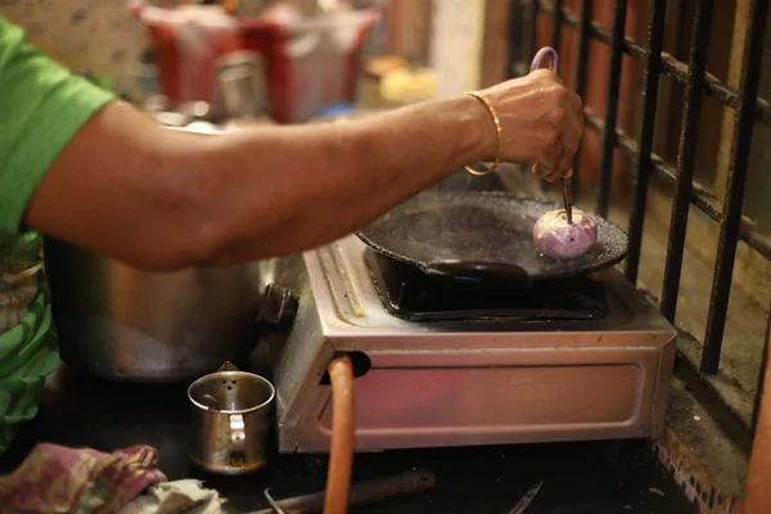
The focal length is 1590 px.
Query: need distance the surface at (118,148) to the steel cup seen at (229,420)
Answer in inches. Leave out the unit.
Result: 13
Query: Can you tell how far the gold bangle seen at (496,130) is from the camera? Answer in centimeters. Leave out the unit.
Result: 140
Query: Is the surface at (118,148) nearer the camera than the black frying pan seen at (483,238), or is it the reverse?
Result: surface at (118,148)
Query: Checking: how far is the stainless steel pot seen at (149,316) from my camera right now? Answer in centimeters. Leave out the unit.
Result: 157
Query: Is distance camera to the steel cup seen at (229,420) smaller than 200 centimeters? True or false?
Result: True
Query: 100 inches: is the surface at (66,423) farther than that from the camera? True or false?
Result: False
